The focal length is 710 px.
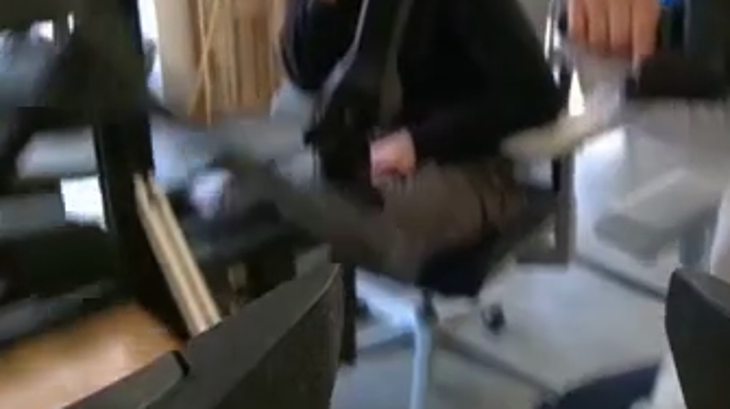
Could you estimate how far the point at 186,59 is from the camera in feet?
11.53

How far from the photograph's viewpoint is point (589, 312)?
2.10 meters

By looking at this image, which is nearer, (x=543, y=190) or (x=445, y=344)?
(x=543, y=190)

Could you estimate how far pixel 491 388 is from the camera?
1795mm

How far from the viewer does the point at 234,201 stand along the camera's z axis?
0.76 meters

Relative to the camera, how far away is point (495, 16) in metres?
1.16

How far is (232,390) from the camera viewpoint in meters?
0.07

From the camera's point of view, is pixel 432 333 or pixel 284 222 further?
pixel 432 333

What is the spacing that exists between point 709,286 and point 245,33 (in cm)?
369.1

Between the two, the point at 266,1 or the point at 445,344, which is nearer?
the point at 445,344

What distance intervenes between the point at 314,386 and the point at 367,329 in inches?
69.05

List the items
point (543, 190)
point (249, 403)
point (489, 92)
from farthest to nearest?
point (543, 190), point (489, 92), point (249, 403)

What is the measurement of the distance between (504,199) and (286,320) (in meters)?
1.28

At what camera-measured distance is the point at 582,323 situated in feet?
6.74

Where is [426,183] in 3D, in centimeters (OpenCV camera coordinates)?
(10.8, -3.6, 121.6)

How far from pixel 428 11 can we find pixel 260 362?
119.9 cm

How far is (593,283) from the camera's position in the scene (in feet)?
7.36

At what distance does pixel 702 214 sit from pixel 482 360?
1.12 metres

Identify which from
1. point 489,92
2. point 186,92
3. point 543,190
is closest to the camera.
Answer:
point 489,92

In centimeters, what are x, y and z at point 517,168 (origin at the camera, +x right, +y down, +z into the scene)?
(30.5, -7.2, 138.1)

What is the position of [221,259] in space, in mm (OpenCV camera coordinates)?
(-132, 51, 678)

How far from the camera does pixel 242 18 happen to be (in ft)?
11.78

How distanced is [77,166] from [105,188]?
148 millimetres
